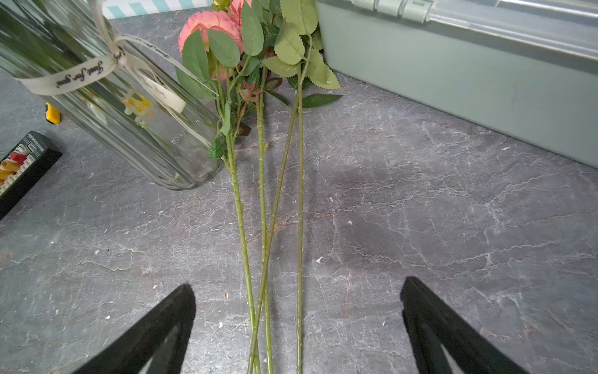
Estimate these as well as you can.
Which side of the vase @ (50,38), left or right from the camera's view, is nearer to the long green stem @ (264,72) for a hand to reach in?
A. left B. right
B

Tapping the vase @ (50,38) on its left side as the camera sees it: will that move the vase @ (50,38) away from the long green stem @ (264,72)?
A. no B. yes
A

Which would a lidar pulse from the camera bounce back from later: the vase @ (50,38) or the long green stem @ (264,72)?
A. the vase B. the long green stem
B

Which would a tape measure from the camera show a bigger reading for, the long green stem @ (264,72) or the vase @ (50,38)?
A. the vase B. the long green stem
B

